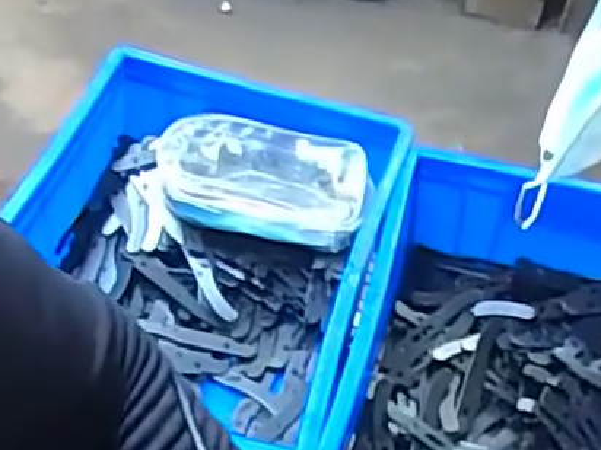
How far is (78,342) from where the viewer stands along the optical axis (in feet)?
1.07

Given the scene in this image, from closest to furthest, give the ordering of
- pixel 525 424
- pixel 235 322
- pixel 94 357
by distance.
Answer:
pixel 94 357
pixel 525 424
pixel 235 322

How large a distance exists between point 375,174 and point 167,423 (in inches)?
22.36

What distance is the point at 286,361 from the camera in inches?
31.33

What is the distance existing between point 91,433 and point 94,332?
3.7 cm

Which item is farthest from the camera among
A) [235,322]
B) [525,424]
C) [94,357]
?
[235,322]

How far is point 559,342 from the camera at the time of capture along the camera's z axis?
785mm

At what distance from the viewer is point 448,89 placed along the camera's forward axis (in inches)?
83.03

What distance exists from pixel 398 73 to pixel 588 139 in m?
1.62

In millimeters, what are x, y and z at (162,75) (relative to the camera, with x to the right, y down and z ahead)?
(-133, -145, 880)

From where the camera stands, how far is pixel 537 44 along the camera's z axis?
82.86 inches

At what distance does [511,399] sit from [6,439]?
554 mm

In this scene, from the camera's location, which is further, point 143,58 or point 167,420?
point 143,58

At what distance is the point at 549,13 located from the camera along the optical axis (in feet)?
7.16

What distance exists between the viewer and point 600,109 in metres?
0.53

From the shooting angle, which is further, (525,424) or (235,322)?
(235,322)

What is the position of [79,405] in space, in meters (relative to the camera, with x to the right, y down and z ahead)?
(-0.079, 0.065, 0.320)

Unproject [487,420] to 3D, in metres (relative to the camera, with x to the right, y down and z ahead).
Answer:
(0.158, 0.165, 0.757)

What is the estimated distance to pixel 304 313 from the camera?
82.0 cm

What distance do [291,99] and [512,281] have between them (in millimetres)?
273

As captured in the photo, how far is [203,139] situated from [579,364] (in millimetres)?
403

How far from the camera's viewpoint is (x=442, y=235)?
0.88 metres
